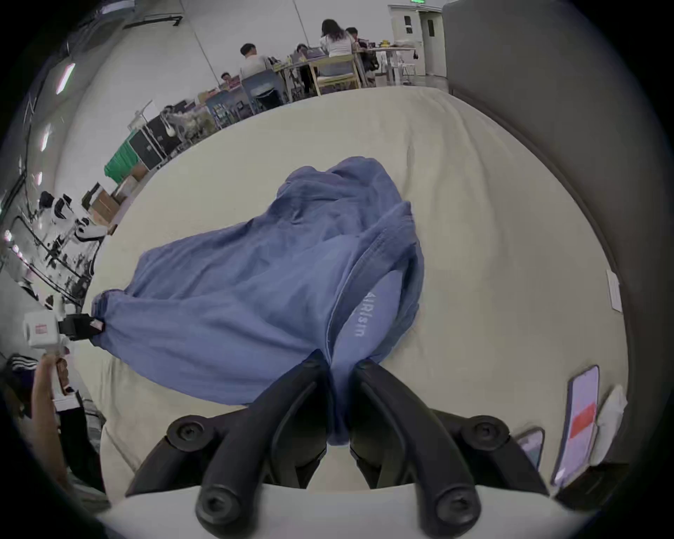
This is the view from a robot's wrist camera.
Compute the depth of the spot at (265, 102) in camera coordinates.
A) 219.0 cm
B) 455.8 cm
C) 1974.1 cm
D) 948.6 cm
Answer: A)
How far off is the spot at (216, 251) from whoever took this picture?
A) 5.9 cm
B) 12.9 cm
C) 28.1 cm
Answer: C)
Which is farther away in this picture, the spot at (284, 163) or the spot at (478, 178)?
A) the spot at (284, 163)
B) the spot at (478, 178)
Answer: A)
If I'm looking through this camera, how far away is the spot at (429, 315)?
A) 11.8 cm
B) 4.4 cm
C) 7.2 cm
D) 19.3 cm
Answer: D)
Checking: how far is the spot at (299, 215) from my camera right now?
A) 47.2 cm
B) 26.9 cm
Answer: B)
How far back from the lens is the spot at (487, 352)?
A) 25.5 cm
B) 6.1 cm
C) 15.9 cm
D) 9.9 cm
Answer: C)
